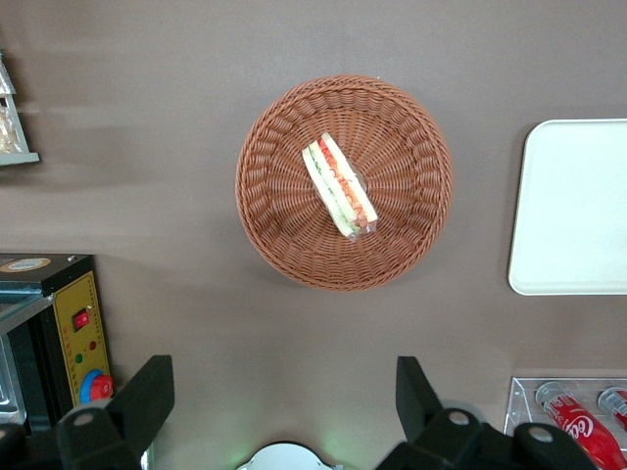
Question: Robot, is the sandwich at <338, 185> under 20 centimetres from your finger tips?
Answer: No

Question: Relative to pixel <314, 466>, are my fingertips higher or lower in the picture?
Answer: Higher

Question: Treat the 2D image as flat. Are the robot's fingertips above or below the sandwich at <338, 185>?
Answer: Below

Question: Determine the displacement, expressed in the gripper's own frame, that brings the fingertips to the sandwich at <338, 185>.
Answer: Right: 4.2 centimetres, up: 6.7 centimetres and forward: 32.8 centimetres

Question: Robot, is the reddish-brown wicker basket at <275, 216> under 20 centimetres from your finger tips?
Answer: No

